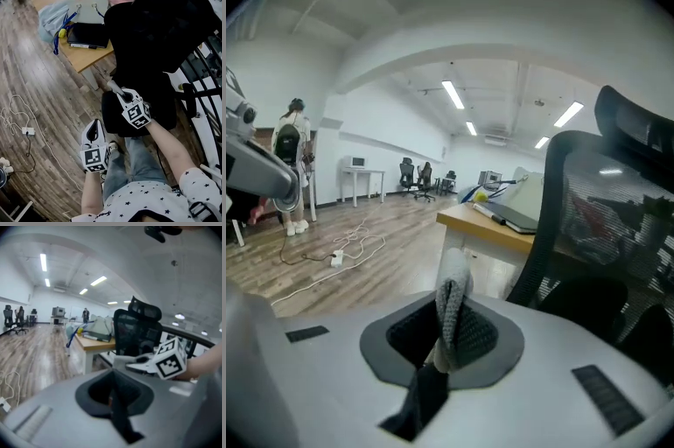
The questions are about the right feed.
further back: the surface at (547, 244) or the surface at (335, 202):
The surface at (335, 202).
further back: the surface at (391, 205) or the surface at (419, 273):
The surface at (391, 205).
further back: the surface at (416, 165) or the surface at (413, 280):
The surface at (416, 165).
